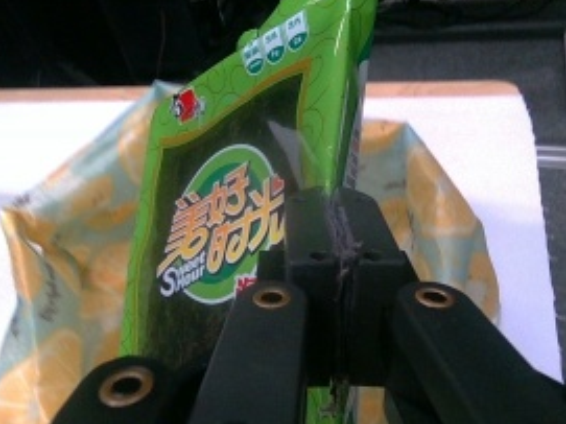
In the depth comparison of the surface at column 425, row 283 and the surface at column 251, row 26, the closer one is the surface at column 425, row 283.
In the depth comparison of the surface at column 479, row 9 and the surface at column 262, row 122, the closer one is the surface at column 262, row 122.
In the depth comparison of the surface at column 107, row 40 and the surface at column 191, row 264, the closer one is the surface at column 191, row 264.
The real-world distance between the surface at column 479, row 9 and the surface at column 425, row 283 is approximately 2.16 meters.
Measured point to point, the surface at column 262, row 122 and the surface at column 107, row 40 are 1.72 meters apart.
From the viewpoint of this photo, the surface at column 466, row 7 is 1.91 meters away.
